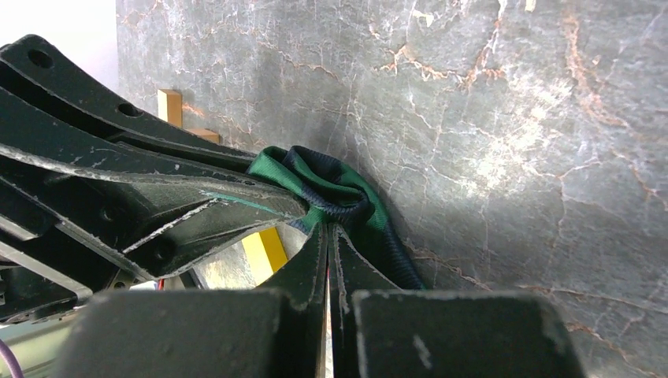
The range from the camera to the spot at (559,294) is 9.7 centimetres.
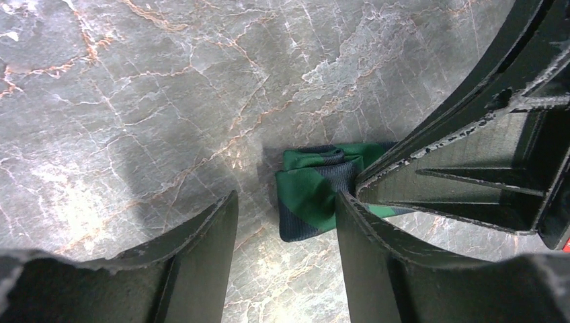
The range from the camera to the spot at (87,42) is 12.1 centimetres.
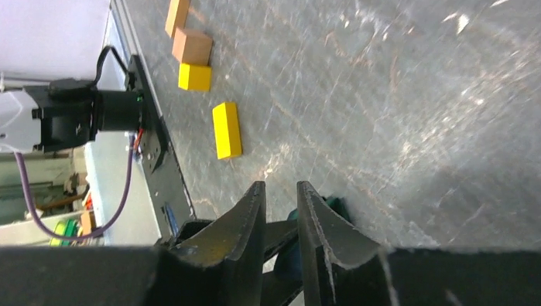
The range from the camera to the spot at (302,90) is 24.4 centimetres.
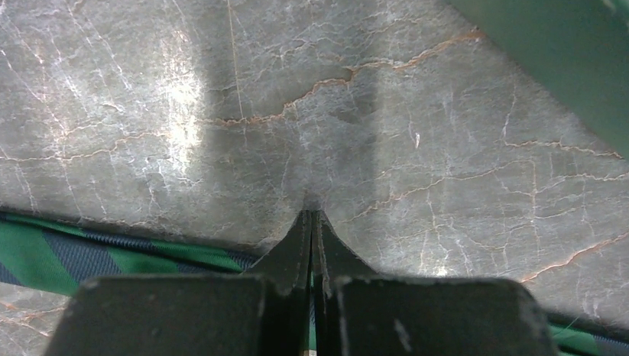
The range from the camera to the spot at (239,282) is 3.3 centimetres.
